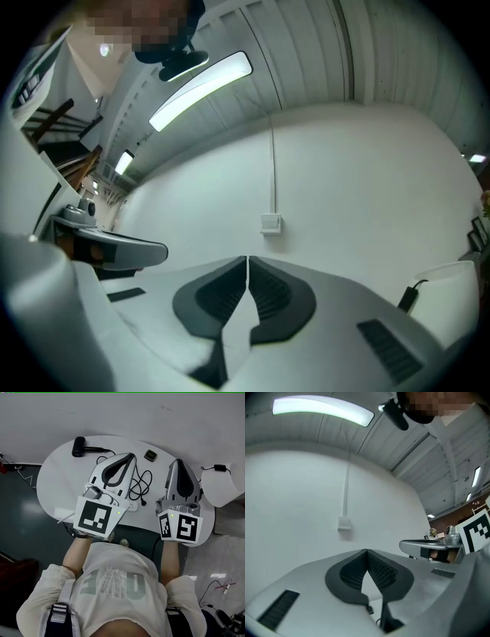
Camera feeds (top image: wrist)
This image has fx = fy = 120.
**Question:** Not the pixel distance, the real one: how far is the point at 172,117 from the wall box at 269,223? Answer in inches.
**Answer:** Around 52.5 in.

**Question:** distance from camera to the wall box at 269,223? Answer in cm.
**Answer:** Approximately 47.0 cm.

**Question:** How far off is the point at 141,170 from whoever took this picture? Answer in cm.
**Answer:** That's 237.4 cm.

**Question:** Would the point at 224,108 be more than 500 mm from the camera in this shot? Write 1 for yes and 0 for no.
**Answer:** 1

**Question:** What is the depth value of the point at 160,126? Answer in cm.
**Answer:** It's 99.6 cm away.

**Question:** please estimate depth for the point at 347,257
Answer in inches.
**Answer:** Around 12.4 in.

